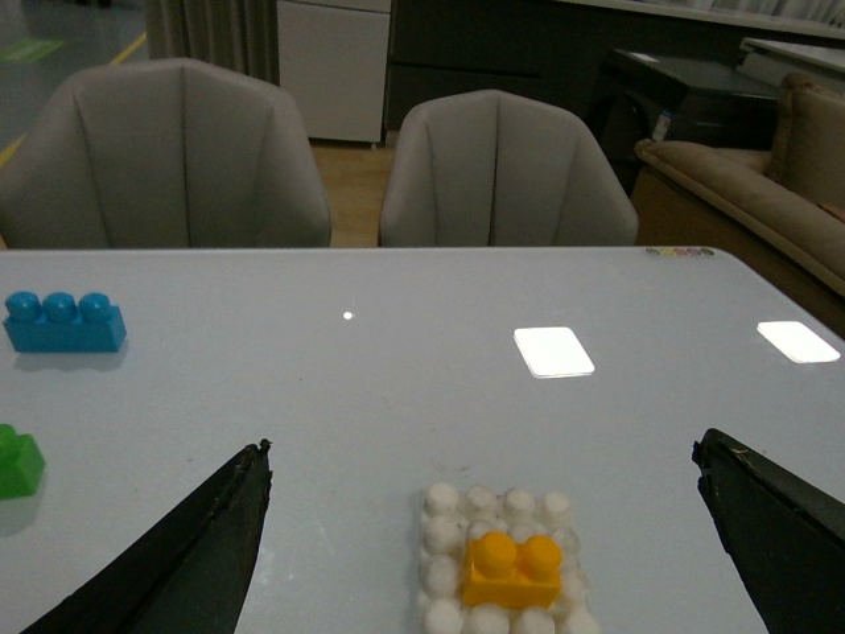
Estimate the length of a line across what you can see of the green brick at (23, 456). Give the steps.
Actual size ≈ 5.0 cm
Edges: (23, 433), (23, 497)
Apparent size = 497 − 433 = 64 px
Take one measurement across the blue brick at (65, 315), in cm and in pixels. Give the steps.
Actual size ≈ 6.2 cm
Edges: (65, 293), (65, 353)
Apparent size = 353 − 293 = 60 px
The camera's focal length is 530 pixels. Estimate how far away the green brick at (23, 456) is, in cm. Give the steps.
Distance = focal length × actual size / apparent size = 530 × 5.0 / 64 = 41.4 cm
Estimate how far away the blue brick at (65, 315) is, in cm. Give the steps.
Distance = focal length × actual size / apparent size = 530 × 6.2 / 60 = 54.8 cm
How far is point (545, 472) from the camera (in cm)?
49.2
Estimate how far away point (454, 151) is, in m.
0.94
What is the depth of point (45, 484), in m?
0.42
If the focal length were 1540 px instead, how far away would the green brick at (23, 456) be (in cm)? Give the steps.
Distance = focal length × actual size / apparent size = 1540 × 5.0 / 64 = 120.3 cm
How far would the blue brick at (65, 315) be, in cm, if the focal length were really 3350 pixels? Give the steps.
Distance = focal length × actual size / apparent size = 3350 × 6.2 / 60 = 346.2 cm
